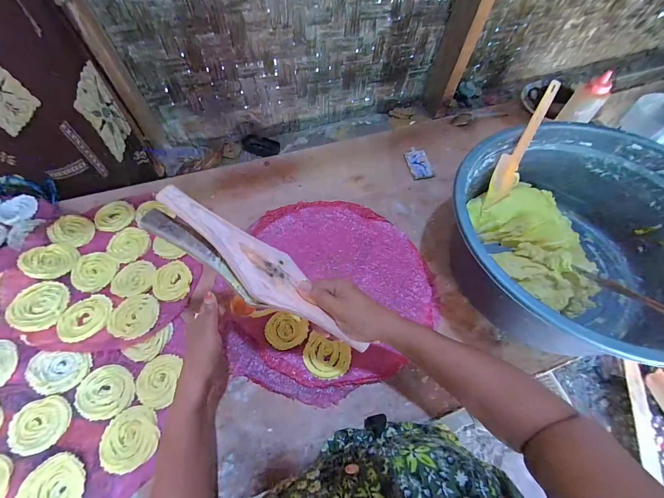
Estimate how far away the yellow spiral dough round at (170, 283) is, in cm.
53.9
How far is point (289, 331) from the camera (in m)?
0.482
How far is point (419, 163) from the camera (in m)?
0.704
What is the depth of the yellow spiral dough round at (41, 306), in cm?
48.6
